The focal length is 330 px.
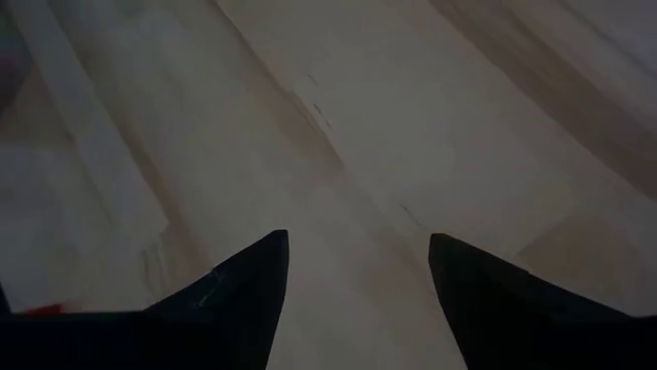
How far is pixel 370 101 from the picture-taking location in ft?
0.737

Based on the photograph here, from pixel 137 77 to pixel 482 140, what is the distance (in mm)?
289

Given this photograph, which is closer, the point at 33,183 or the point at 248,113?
the point at 248,113

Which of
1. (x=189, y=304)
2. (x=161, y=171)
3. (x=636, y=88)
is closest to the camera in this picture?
(x=189, y=304)

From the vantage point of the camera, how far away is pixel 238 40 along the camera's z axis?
0.264 m

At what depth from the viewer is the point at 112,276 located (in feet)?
0.915

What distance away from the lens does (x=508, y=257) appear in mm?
189

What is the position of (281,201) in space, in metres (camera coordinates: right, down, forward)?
(-0.035, 0.011, 0.237)

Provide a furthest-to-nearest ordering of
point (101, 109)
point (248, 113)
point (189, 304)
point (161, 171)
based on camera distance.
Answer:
point (101, 109) > point (161, 171) > point (248, 113) > point (189, 304)

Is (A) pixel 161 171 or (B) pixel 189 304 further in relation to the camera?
(A) pixel 161 171

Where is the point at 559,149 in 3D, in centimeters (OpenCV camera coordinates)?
(12.9, -2.1, 18.6)

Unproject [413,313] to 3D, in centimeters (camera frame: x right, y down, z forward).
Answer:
(4.9, 7.7, 20.1)

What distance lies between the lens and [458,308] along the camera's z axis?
87mm

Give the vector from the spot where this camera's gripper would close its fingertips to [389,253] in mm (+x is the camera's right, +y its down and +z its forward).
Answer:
(26, 23, 101)

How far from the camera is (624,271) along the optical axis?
0.171 meters

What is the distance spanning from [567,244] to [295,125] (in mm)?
182

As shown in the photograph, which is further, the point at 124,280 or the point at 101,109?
the point at 101,109

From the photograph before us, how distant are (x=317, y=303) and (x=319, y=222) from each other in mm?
53

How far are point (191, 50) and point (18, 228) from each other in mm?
247

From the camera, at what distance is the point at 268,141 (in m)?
0.246

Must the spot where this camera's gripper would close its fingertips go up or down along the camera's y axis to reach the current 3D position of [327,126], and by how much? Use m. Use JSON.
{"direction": "up", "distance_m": 0.060}

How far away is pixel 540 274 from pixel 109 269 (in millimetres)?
320

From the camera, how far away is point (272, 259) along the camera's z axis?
84 mm

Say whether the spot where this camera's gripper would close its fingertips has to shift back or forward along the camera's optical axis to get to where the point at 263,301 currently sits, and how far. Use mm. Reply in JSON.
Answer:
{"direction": "back", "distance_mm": 31}

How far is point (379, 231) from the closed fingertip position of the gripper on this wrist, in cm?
10.6

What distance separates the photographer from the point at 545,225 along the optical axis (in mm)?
185

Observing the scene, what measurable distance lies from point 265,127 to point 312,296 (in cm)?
12.5
